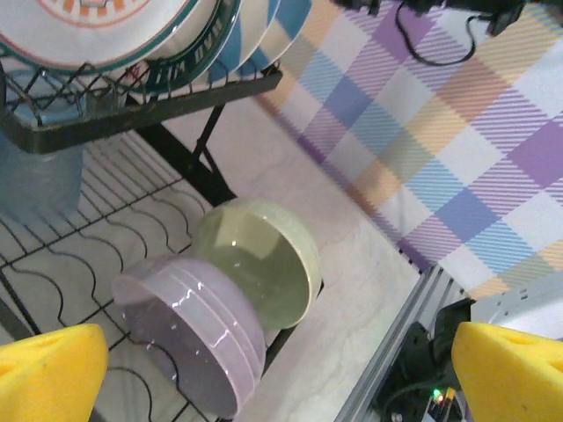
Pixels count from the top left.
what sideways move puts the gripper in line with the plate seen at [108, 34] in cm?
10.7 centimeters left
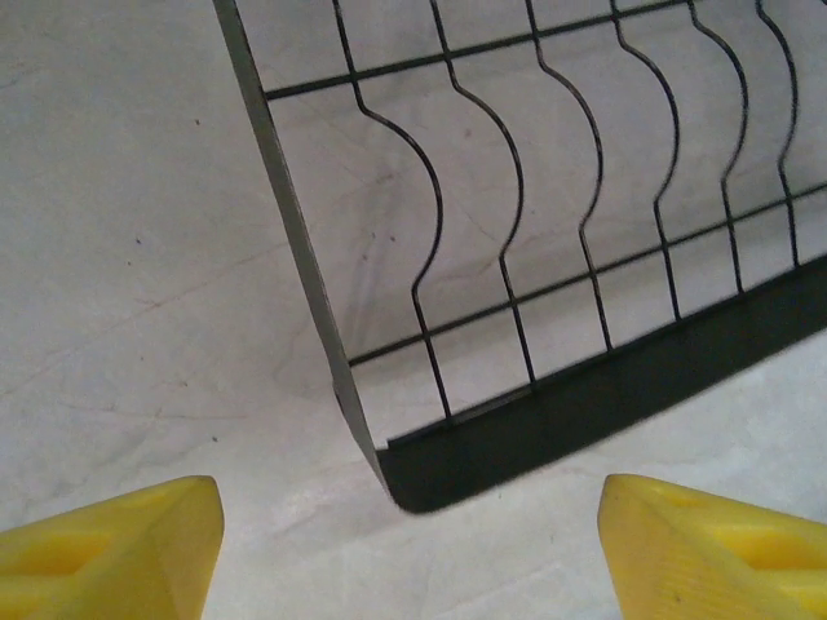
what sideways move puts the gripper in line with the dish rack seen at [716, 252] in cm?
15.0 centimeters right
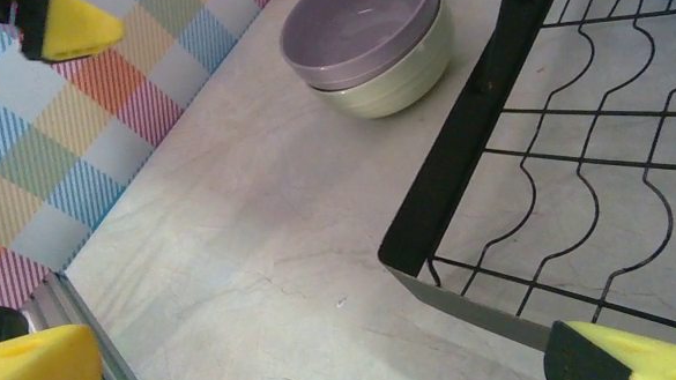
what sideways move puts the gripper in line with the bowl seen at [364, 15] in cm?
4.8 centimeters right
